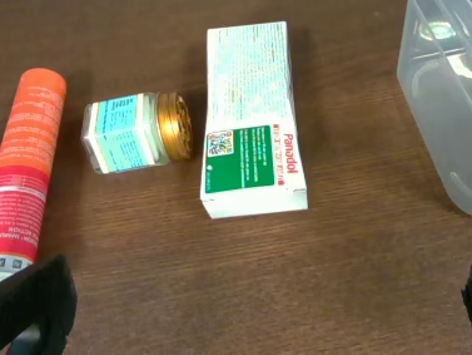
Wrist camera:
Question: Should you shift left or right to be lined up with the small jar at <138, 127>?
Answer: Left.

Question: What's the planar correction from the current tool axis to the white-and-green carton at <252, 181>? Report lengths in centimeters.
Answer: 1.1 cm left / 3.7 cm down.

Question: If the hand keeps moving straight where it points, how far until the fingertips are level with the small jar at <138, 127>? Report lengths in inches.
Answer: Approximately 4.7 in.

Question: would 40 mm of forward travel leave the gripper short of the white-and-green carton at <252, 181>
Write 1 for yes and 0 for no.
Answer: 1

